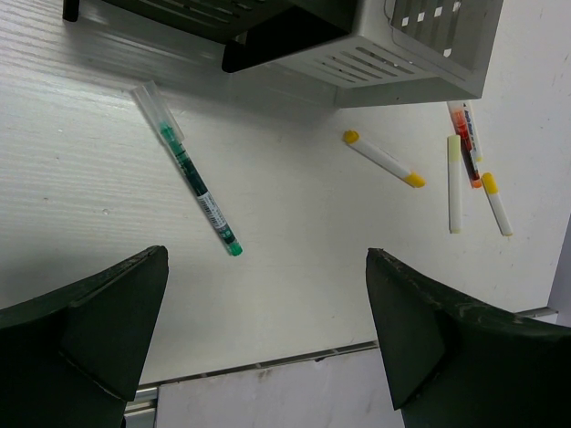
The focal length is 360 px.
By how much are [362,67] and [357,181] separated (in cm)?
14.3

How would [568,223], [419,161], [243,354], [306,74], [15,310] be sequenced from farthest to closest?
[568,223] > [419,161] > [243,354] > [306,74] > [15,310]

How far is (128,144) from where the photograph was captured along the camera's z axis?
233 millimetres

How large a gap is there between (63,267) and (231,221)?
0.393ft

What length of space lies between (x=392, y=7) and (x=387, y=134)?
0.678ft

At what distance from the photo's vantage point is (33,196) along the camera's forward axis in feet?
0.69

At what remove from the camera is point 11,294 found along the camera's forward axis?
213 mm

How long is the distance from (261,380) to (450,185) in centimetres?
30.9

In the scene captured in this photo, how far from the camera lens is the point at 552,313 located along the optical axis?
699 mm

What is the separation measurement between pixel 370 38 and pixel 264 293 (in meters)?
0.22

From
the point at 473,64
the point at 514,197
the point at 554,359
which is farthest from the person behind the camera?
the point at 514,197

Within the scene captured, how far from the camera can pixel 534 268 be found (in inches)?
24.43

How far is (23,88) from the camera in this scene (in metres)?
0.20

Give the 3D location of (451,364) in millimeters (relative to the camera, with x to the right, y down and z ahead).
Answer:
(35, 32, 76)

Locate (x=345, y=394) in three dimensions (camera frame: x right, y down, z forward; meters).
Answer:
(0.067, 0.202, 0.398)

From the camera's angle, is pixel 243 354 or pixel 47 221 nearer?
pixel 47 221

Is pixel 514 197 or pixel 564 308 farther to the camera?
pixel 564 308

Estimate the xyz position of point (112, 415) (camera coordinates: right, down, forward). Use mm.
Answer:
(-50, 58, 101)

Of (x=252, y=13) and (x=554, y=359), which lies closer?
(x=554, y=359)

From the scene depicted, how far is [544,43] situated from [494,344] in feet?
1.96

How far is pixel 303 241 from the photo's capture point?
0.33 m

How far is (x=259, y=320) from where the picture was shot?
1.046ft

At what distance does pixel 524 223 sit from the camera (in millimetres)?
565
